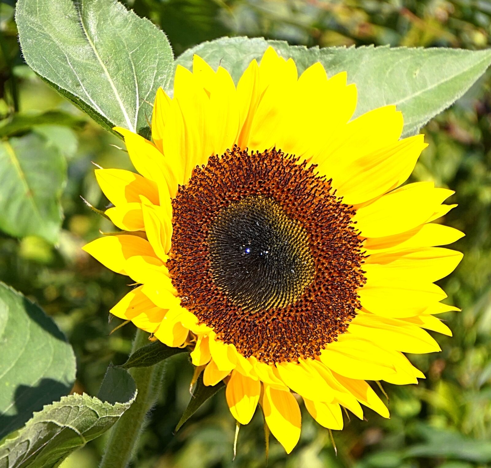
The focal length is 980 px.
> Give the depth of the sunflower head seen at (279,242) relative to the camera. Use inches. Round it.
16 inches
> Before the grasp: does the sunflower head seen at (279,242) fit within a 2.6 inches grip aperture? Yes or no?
no
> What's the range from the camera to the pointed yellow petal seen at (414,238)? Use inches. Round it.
15 inches
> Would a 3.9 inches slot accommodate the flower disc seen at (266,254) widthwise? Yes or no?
yes
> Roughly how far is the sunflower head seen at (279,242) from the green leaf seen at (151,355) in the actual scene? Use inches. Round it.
3 inches
